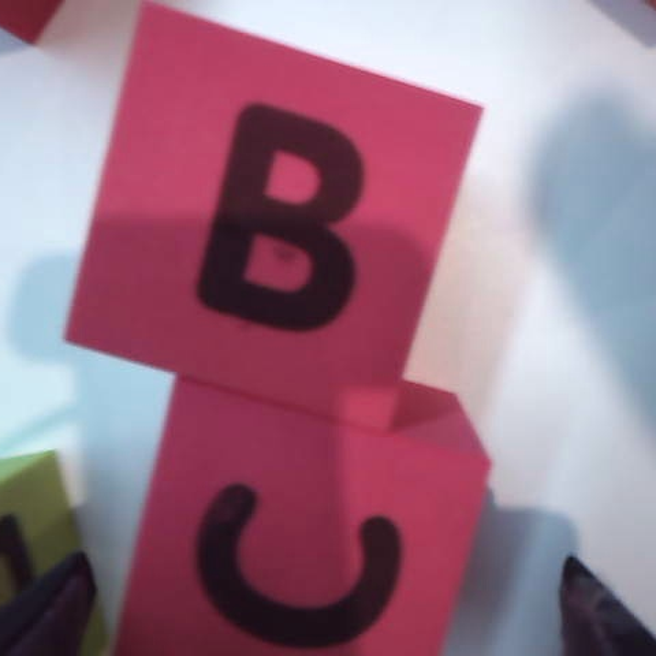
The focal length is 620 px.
Which direction, left or right, in the image should the lime green block at column 6, row 526 be carried to place it onto the pink-red block at column 299, row 533? -> Right
If the lime green block at column 6, row 526 rolls and bumps the pink-red block at column 299, row 533, does the pink-red block at column 299, row 533 get pushed right or left as the camera sees it? -> Right
